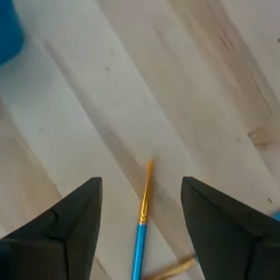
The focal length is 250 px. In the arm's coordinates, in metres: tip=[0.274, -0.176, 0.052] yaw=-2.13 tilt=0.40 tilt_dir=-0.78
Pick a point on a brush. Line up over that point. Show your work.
Brush: pixel (141, 225)
Spot straight below the gripper: (126, 173)
Offset right in the image ≈ 0.010 m
Offset up in the image ≈ -0.037 m
Image right, in the arm's axes = (cos(yaw), sin(yaw)) = (cos(-2.13), sin(-2.13)) = (-0.531, -0.848)
Image up, in the arm's axes = (-sin(yaw), cos(yaw)) = (0.848, -0.531)
Move = offset right × image right + offset up × image up = 0.010 × (-0.531, -0.848) + (-0.037) × (0.848, -0.531) = (-0.037, 0.011) m
Goal = tip + move = (0.274, -0.176) + (-0.037, 0.011) = (0.237, -0.165) m
Distance to move = √((-0.037)² + 0.011²) = 0.039 m
Lined up before moving (within 0.02 m)? 0.039 ≥ 0.02, so no
